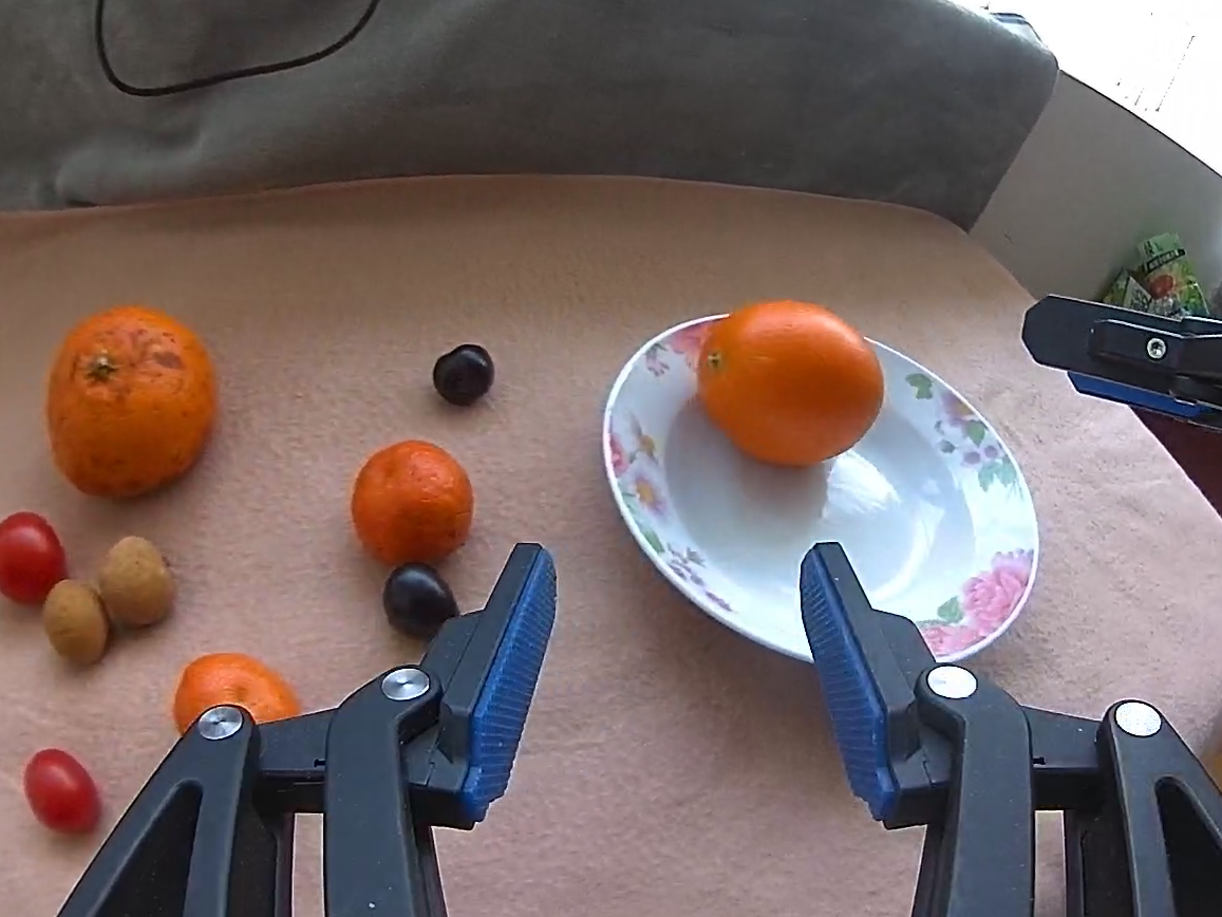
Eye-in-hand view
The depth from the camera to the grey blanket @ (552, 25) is 29.5 cm.
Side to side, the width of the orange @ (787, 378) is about 6.9 cm.
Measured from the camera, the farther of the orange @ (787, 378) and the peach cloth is the orange.
